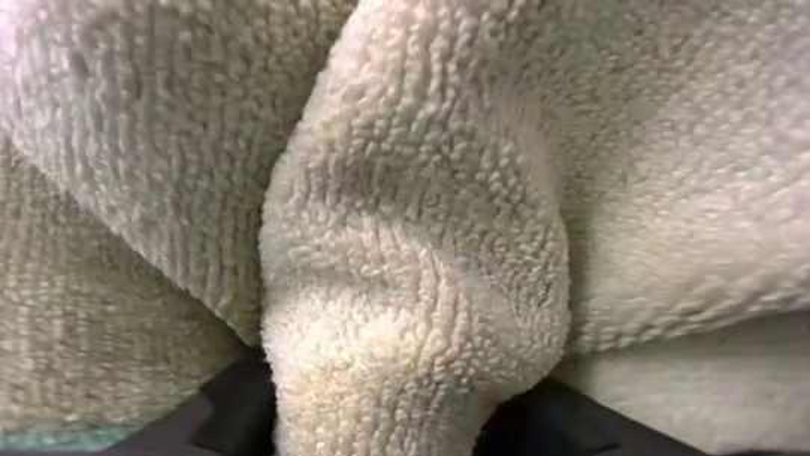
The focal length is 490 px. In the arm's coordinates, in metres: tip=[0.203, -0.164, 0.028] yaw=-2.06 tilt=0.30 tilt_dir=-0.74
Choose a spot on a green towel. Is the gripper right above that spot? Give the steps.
Green towel: pixel (380, 435)
Where the gripper would land: (382, 357)
Error right in the image ≈ -0.008 m
Error up in the image ≈ 0.000 m
Image right, in the arm's axes = (cos(yaw), sin(yaw)) = (cos(-2.06), sin(-2.06)) = (-0.470, -0.883)
Image up, in the arm's axes = (-sin(yaw), cos(yaw)) = (0.883, -0.470)
Move = error right * image right + error up * image up = -0.008 * (-0.470, -0.883) + 0.000 * (0.883, -0.470) = (0.004, 0.007) m
New position = tip + move = (0.203, -0.164) + (0.004, 0.007) = (0.207, -0.157) m
Distance to move = sqrt(0.004^2 + 0.007^2) = 0.008 m
Lined up (within 0.02 m)? 0.008 < 0.02, so yes
